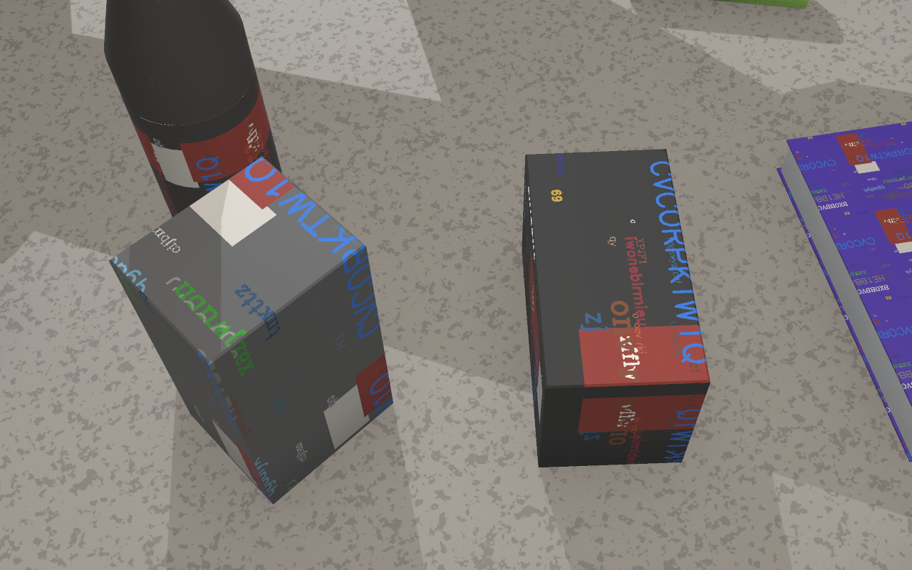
### Tell me how far it is between the box located at (609, 311) and the surface at (49, 469).
The actual distance between the box located at (609, 311) and the surface at (49, 469) is close to 27.0 cm.

### Is the surface at (323, 239) further back in the scene than the surface at (49, 469)? True or false?
false

### In three-dimensional space, how far apart are the surface at (657, 239) and the surface at (529, 392)?
Taking depth into account, the surface at (657, 239) and the surface at (529, 392) are 10.0 cm apart.

### Give the depth of the box located at (609, 311) relative to the camera.
The camera sees the box located at (609, 311) at a depth of 42.7 cm.

### Work out how far the surface at (529, 392) is from the camera's viewpoint.
The camera sees the surface at (529, 392) at a depth of 49.3 cm.

